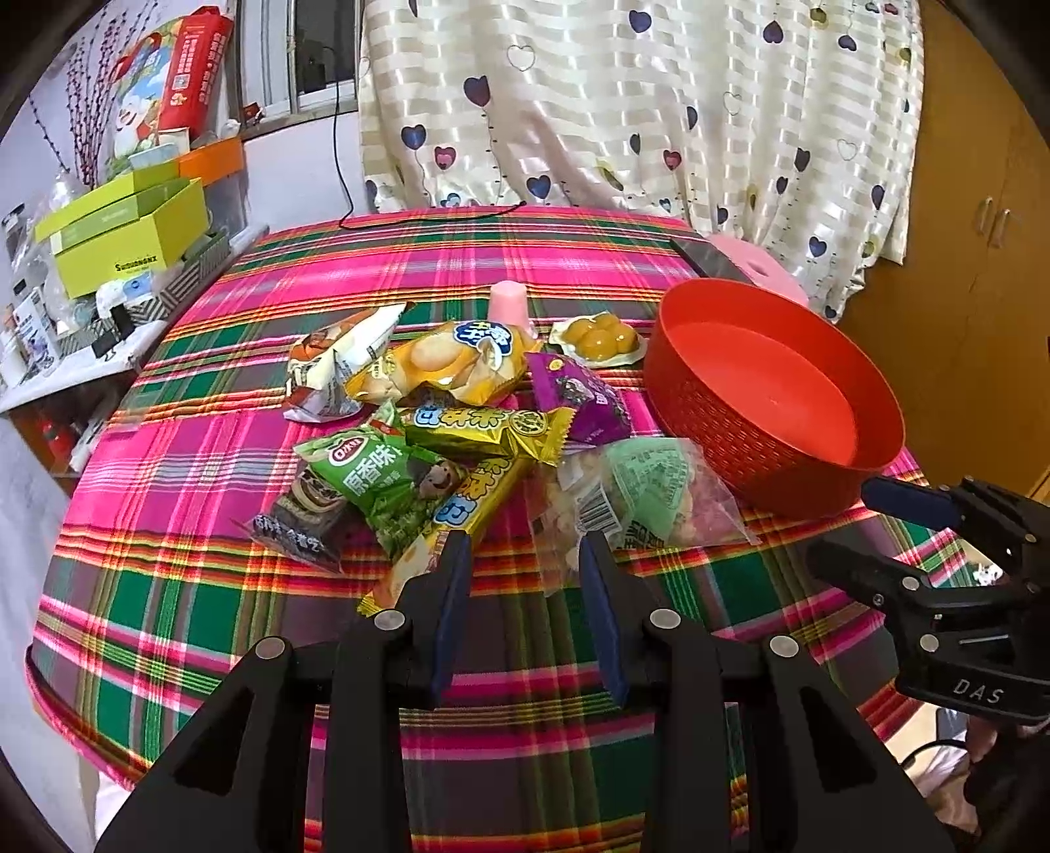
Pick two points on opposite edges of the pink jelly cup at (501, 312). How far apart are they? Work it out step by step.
True size ~ 3.1 cm
Opposite edges: (488, 315), (527, 307)
Size in pixels = sqrt((527 - 488)**2 + (315 - 307)**2) = 40 px
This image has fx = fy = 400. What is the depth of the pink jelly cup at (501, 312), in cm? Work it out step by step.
Depth = focal length * true size / size in pixels = 400 * 3.1 / 40 = 31.0 cm
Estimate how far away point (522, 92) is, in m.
0.470
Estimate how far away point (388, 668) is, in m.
0.065
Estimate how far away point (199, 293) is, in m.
0.444
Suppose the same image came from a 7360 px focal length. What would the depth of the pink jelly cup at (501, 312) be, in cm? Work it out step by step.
Depth = focal length * true size / size in pixels = 7360 * 3.1 / 40 = 570.4 cm
